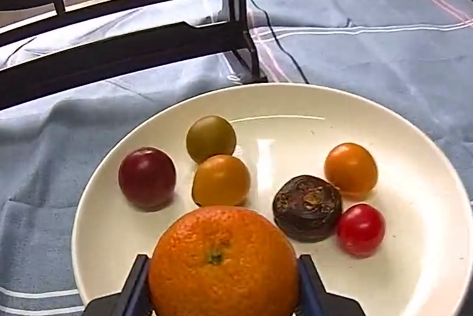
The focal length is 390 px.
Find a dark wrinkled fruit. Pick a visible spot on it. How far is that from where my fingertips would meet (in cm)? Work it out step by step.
Where the fingertips would meet: pixel (221, 270), depth ≈ 13.1 cm
Dark wrinkled fruit: pixel (307, 208), depth ≈ 23.0 cm
Forward = object depth − fingertip depth = 23.0 − 13.1 = 9.9 cm
Right of the fingertips ≈ 5.2 cm
Down from the fingertips ≈ -1.2 cm
Distance = √(forward² + right² + down²) = √(9.9² + 5.2² + (-1.2)²) = 11.2 cm
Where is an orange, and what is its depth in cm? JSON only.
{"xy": [222, 279], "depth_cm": 9.4}
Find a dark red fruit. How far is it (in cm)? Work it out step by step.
Location: (147, 178)
Edge pixels: (147, 147), (147, 212)
Size in the image = 212 − 147 = 65 px
Physical size ≈ 4.5 cm
Depth = focal length × physical size / size in the image = 390 × 4.5 / 65 = 27.0 cm
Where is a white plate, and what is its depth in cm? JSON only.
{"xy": [416, 298], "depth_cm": 19.3}
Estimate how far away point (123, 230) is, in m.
0.253
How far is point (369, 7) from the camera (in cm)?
51.8
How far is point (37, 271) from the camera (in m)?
0.241
